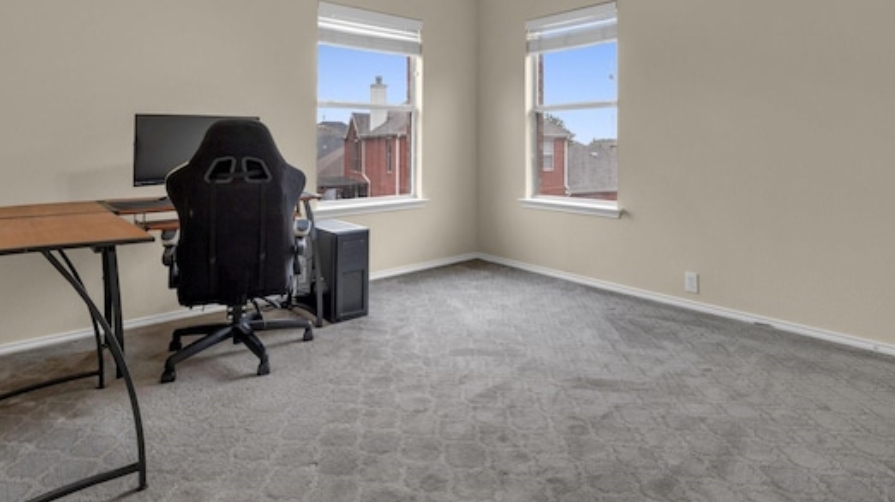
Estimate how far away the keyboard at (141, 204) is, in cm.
314.1
